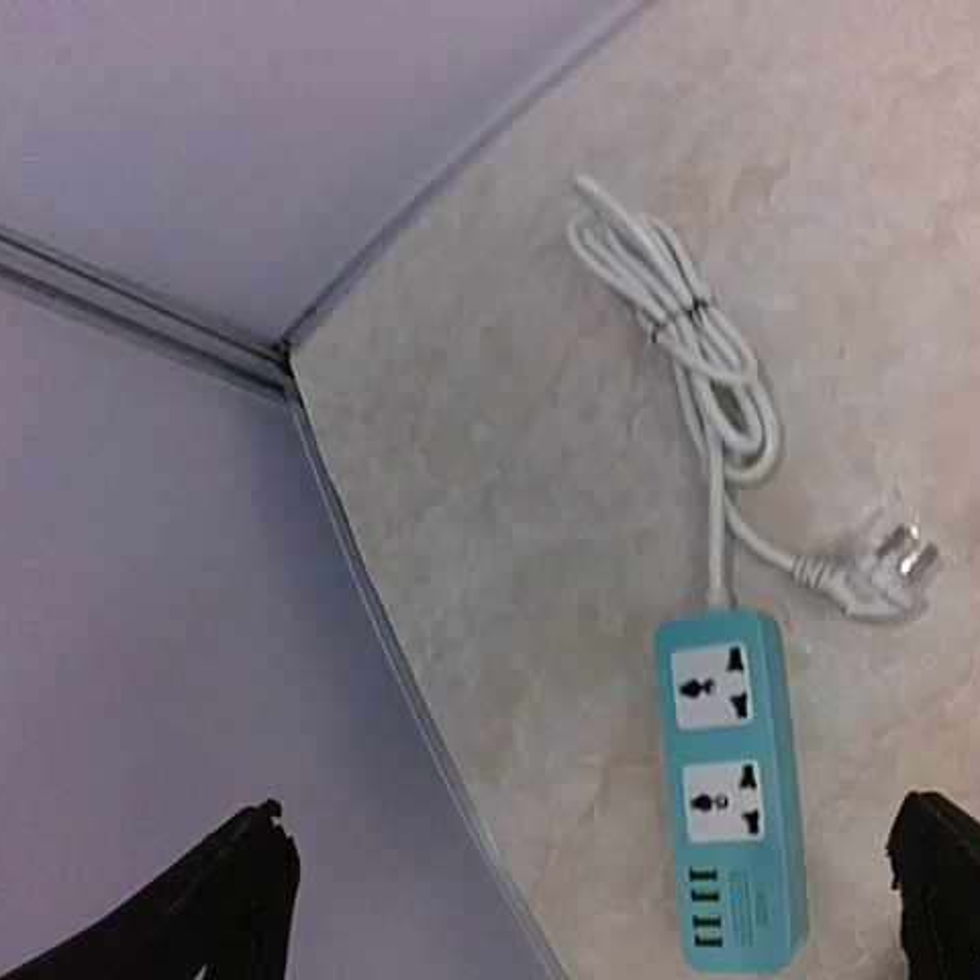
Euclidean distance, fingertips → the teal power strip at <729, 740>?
20.0 cm
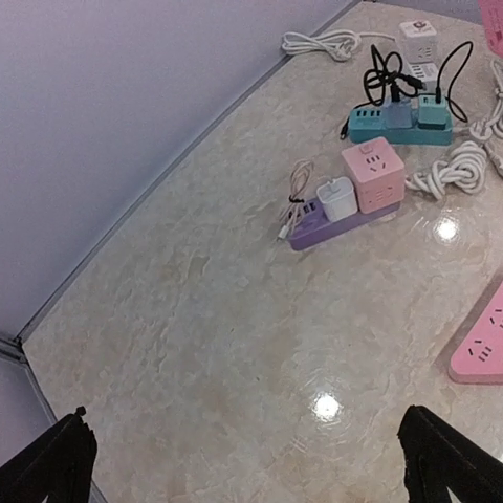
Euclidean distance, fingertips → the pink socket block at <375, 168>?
36.5 cm
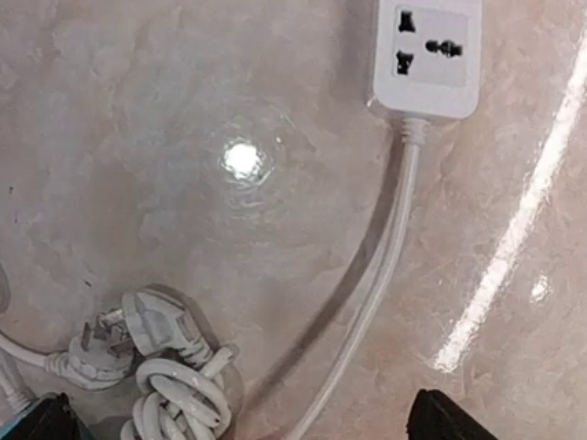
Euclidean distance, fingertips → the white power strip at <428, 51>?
17.2 cm
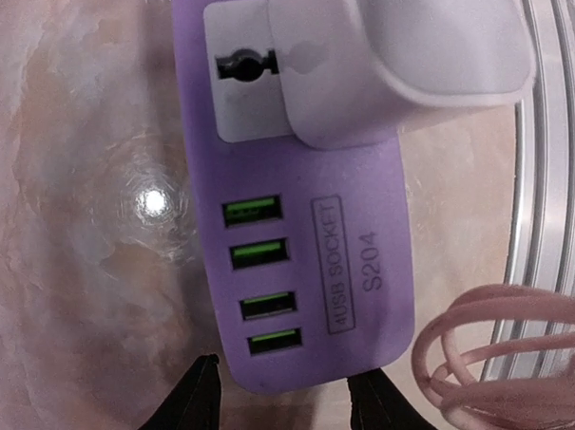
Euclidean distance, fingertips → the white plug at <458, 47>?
9.4 cm
